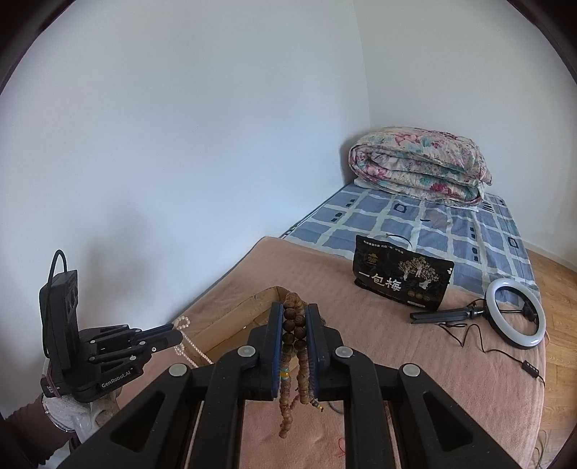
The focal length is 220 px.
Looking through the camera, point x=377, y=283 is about 0.50 m away.
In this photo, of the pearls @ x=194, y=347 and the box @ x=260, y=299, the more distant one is the box.
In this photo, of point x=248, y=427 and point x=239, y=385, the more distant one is point x=248, y=427.
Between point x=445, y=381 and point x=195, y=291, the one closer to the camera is point x=445, y=381.
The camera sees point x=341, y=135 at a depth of 1.01 m.
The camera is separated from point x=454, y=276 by 0.53 m.
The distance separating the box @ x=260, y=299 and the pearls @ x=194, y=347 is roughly 0.19 m.
